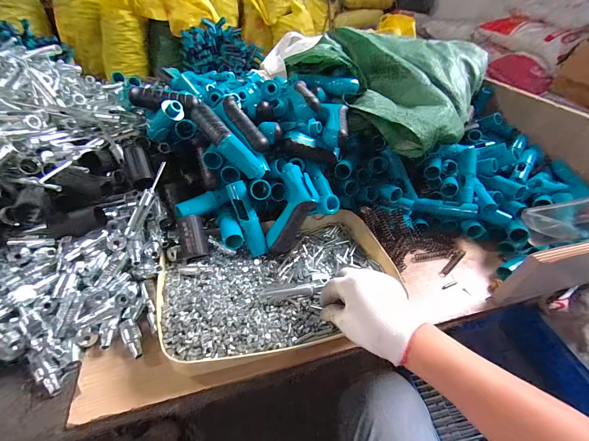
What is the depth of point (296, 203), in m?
0.413
